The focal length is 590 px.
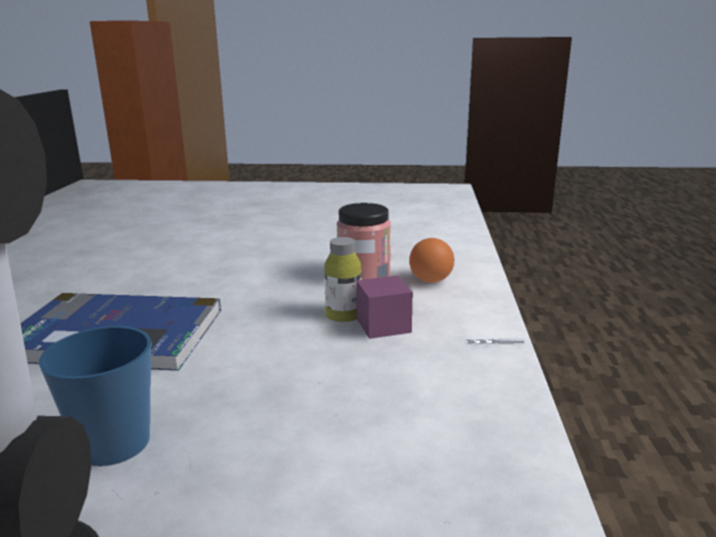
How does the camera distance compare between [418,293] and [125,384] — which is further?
[418,293]

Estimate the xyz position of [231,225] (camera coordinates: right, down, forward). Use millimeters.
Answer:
(-233, -79, 1095)

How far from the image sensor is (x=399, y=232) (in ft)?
3.443

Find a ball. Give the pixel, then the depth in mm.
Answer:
(431,260), 803 mm

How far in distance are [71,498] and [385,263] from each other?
54.5 cm

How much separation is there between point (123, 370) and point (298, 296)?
0.360 meters

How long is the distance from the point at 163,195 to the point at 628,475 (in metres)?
1.345

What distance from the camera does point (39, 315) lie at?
2.335ft

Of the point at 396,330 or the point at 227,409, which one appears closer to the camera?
the point at 227,409

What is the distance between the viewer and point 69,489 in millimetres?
336

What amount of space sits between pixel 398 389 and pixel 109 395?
269 mm

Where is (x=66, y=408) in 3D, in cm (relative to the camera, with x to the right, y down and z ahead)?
(-22.8, 10.9, 46.3)

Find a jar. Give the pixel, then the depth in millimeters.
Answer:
(367, 236), 796 millimeters

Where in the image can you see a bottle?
[342,280]

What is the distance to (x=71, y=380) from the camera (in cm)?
44.5

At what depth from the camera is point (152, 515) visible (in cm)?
44.0

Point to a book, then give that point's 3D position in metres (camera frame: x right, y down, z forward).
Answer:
(147,314), at (-0.253, 0.055, 0.712)

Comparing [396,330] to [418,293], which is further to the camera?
[418,293]

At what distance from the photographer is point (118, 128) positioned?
243.4 centimetres

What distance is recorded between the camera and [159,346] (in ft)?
2.093

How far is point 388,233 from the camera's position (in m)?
0.816
